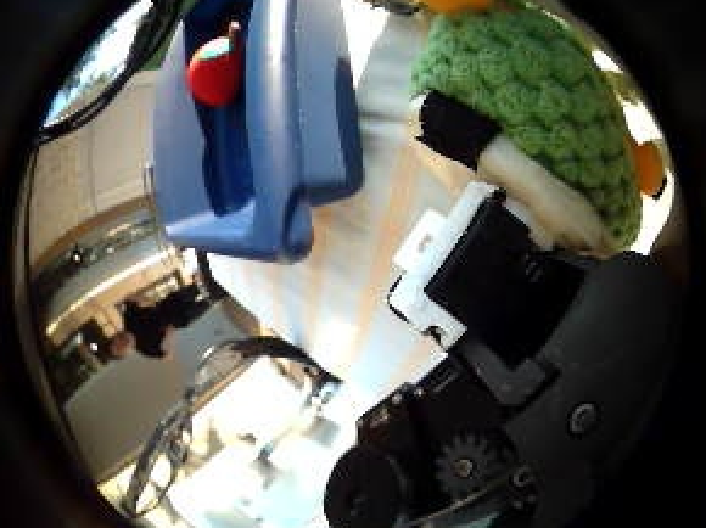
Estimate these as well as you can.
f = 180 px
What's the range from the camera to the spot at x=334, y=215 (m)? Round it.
Approx. 0.16 m

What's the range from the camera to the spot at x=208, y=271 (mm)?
Approx. 470 mm

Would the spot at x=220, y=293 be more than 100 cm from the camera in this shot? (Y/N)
N

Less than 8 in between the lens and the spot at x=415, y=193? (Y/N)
Y

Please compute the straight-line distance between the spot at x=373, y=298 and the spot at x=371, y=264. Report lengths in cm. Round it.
Approx. 3 cm

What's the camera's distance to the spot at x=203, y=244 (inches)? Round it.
Approx. 3 in

